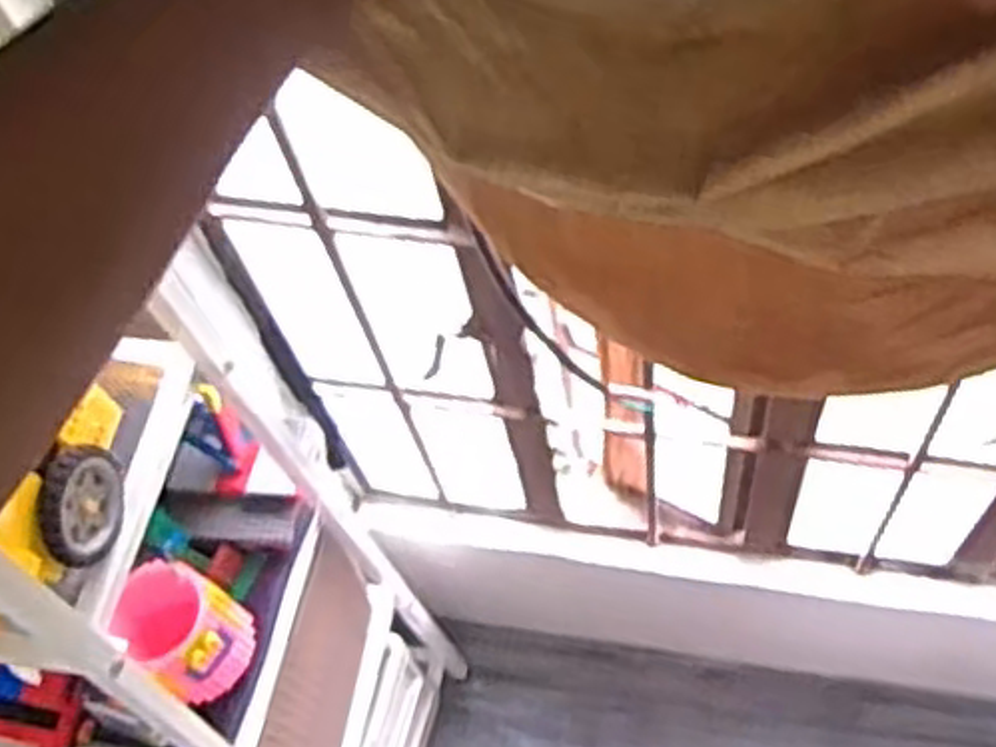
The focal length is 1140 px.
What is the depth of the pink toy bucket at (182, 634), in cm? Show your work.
Opposite edges: (126, 580), (241, 680)
True size ≈ 13.4 cm
Size in pixels = √((241 − 126)² + (680 − 580)²) = 152 px
Depth = focal length × true size ÷ size in pixels = 1140 × 13.4 ÷ 152 = 100.5 cm
